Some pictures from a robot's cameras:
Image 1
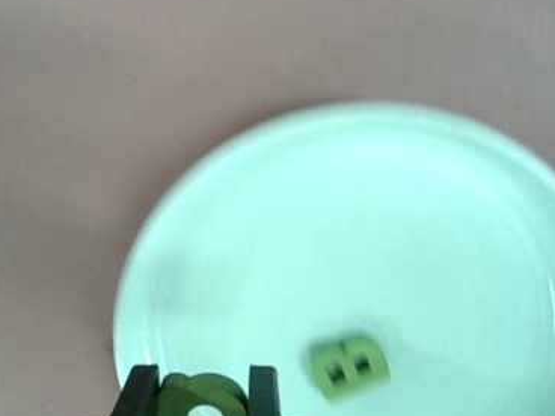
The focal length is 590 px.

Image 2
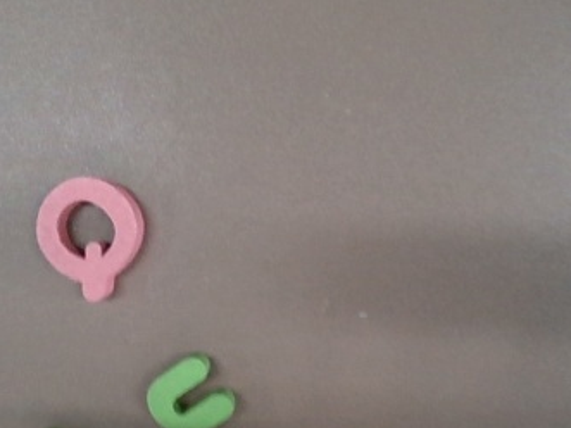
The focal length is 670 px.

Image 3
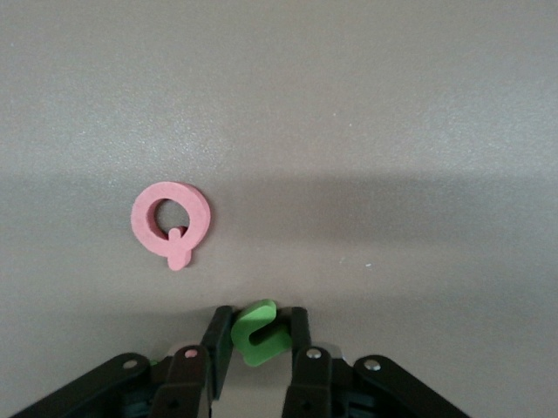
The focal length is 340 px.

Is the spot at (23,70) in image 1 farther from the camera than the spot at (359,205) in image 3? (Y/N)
Y
